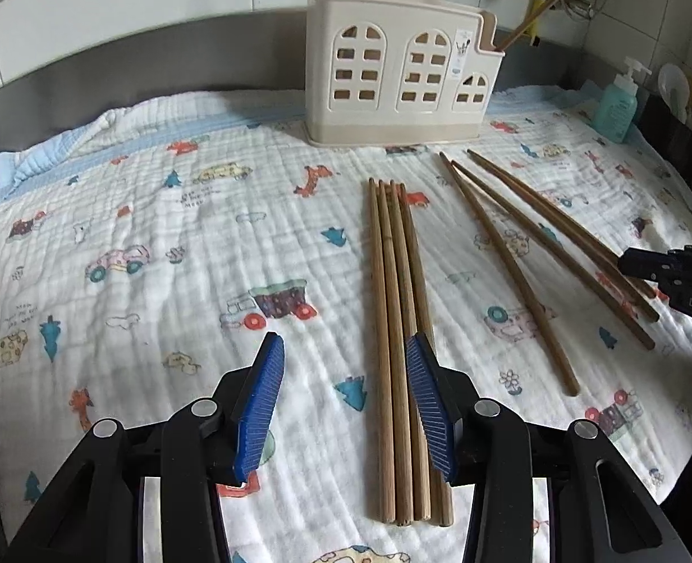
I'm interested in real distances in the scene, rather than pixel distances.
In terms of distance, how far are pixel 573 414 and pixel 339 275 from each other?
0.554 ft

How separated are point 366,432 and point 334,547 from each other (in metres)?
0.059

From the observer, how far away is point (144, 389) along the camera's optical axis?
0.154m

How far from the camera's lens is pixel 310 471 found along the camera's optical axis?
14.1cm

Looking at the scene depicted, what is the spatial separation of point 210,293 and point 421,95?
0.810 feet

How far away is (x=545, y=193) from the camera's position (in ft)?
0.972

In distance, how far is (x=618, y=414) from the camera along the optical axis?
6.15 inches

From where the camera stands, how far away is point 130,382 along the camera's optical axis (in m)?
0.154

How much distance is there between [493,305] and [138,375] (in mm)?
213

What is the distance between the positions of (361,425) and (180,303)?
0.402 ft

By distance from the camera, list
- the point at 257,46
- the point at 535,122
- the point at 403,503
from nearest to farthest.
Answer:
the point at 403,503 < the point at 257,46 < the point at 535,122

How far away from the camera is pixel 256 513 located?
12.5 cm

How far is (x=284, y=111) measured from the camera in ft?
1.125

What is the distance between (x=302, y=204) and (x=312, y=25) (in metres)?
0.152

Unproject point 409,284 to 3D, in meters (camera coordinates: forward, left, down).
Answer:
(0.208, -0.039, 0.002)

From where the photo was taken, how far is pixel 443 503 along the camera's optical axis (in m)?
0.131

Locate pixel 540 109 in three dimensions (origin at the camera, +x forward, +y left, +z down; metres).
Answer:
(0.454, -0.324, -0.277)

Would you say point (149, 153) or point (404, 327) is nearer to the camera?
point (404, 327)

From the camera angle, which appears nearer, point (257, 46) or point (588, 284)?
point (588, 284)

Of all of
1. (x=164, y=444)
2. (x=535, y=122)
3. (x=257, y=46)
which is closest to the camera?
(x=164, y=444)

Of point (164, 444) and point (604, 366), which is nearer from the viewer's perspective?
point (164, 444)

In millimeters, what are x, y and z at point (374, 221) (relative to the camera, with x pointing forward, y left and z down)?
(241, -20, -42)

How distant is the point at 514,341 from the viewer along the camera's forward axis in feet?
0.624
